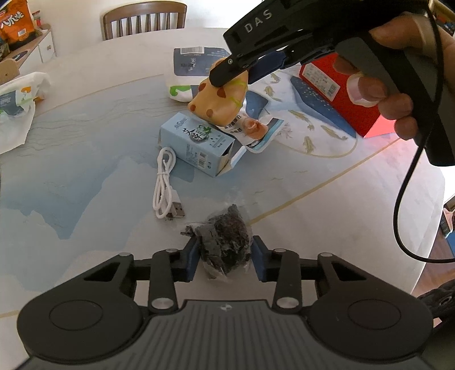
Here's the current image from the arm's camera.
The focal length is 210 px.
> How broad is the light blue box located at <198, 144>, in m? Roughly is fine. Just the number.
0.04
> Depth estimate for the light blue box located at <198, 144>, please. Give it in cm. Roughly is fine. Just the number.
19
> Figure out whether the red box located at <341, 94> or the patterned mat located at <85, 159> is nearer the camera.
patterned mat
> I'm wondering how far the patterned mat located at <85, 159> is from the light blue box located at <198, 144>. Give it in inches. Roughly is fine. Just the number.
5
